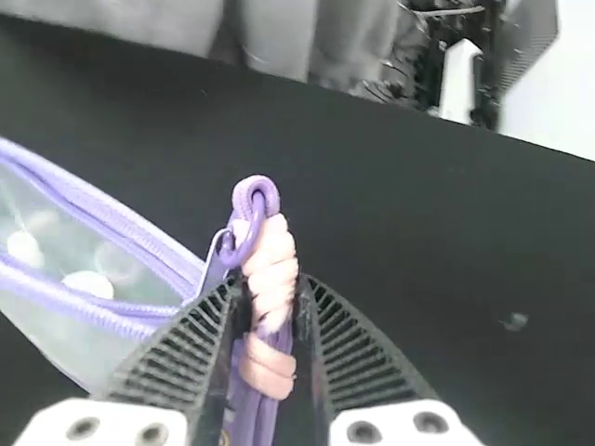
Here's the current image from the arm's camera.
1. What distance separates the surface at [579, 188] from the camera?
about 36.3cm
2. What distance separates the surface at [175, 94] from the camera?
about 37.5cm
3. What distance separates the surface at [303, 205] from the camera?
about 34.5cm
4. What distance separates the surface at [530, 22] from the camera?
about 104.1cm
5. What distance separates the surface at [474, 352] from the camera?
about 31.4cm
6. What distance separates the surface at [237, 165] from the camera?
about 35.4cm
